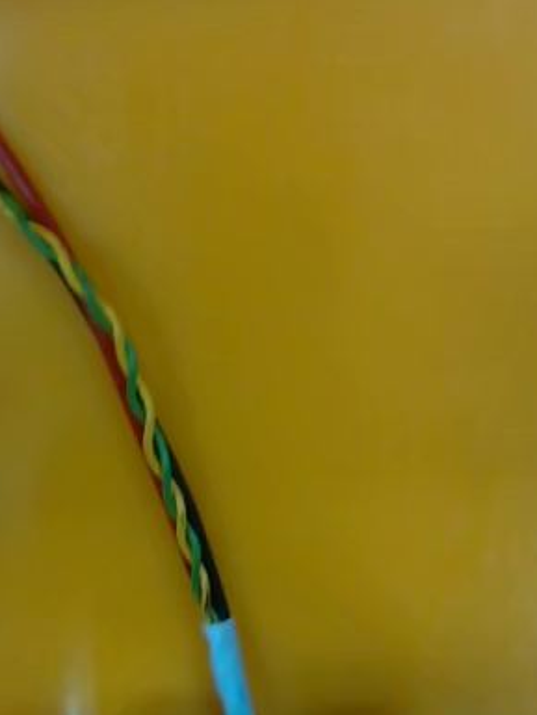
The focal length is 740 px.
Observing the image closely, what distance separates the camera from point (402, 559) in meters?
0.103

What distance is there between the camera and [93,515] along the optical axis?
3.97 inches

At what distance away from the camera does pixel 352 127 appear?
90 millimetres

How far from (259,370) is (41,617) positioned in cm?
4.9

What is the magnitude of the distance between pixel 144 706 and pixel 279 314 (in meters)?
0.063

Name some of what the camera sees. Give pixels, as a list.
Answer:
- cable (231,701)

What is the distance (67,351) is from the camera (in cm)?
9.5

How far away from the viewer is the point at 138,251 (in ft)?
0.304

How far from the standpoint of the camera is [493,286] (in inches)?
3.70

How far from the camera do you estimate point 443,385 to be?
0.318 feet

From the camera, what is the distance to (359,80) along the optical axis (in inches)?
3.48

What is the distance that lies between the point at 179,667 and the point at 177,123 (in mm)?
76

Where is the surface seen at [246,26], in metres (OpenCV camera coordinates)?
(-0.003, -0.038, 0.087)

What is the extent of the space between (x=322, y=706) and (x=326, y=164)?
7.9 cm

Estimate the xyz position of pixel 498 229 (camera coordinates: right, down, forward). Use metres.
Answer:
(0.029, -0.016, 0.092)
